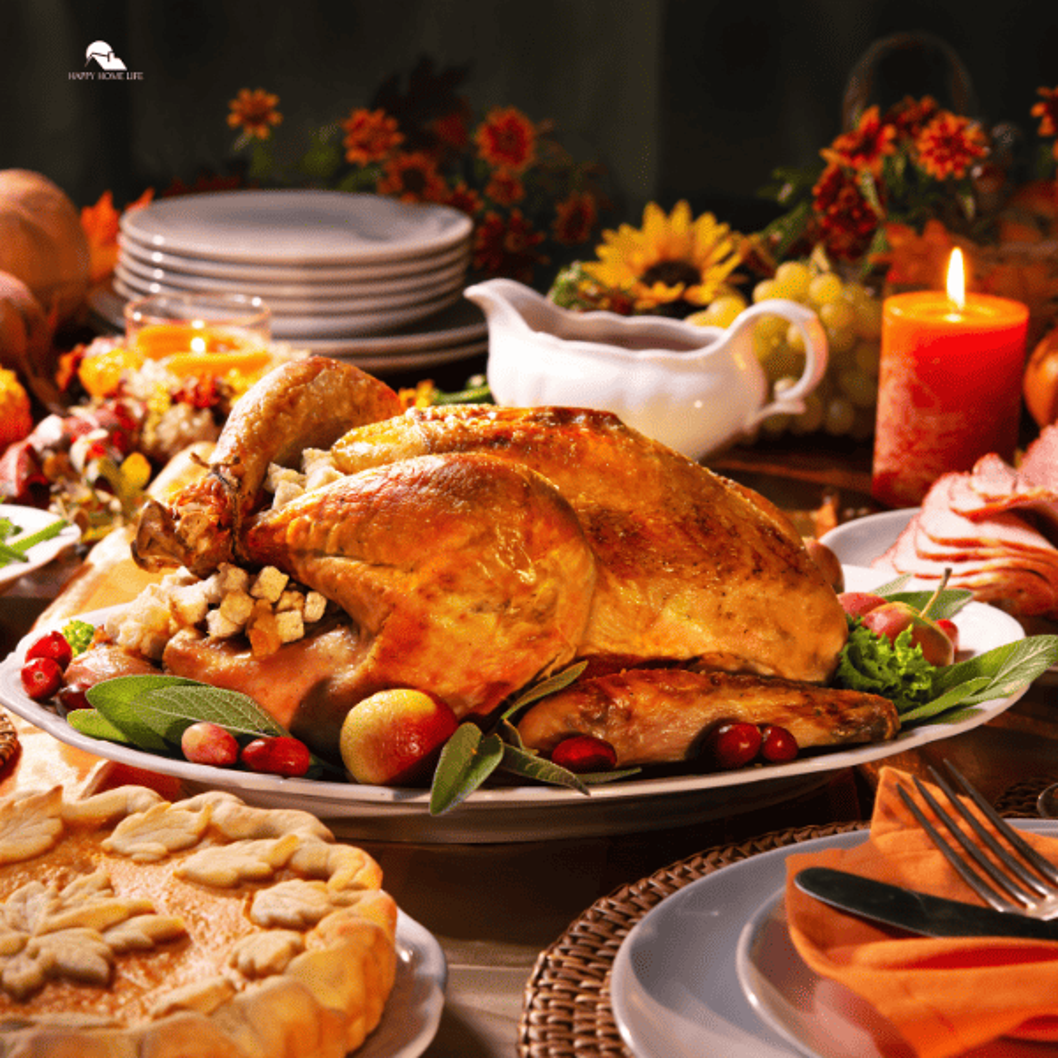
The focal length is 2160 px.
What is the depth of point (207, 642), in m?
1.026
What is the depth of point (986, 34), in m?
1.967
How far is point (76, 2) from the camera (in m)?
2.046
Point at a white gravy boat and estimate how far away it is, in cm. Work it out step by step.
Pixel: (640, 367)
Edges: (489, 342), (813, 388)
Size in the image = sqrt((813 - 489)^2 + (388 - 342)^2) = 327 px
Real size: about 20.9 cm
Depth = focal length * real size / size in the image = 2160 * 20.9 / 327 = 138.1 cm
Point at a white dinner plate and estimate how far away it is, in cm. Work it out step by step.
Pixel: (300, 290)
Edges: (117, 268), (462, 279)
Size in the image = sqrt((462 - 117)^2 + (279 - 268)^2) = 345 px
Real size: about 26.4 cm
Depth = focal length * real size / size in the image = 2160 * 26.4 / 345 = 165.3 cm
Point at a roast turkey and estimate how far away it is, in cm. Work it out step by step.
Pixel: (501, 552)
Edges: (157, 505), (840, 605)
Size in the image = sqrt((840 - 157)^2 + (605 - 505)^2) = 690 px
Real size: about 32.4 cm
Depth = focal length * real size / size in the image = 2160 * 32.4 / 690 = 101.4 cm
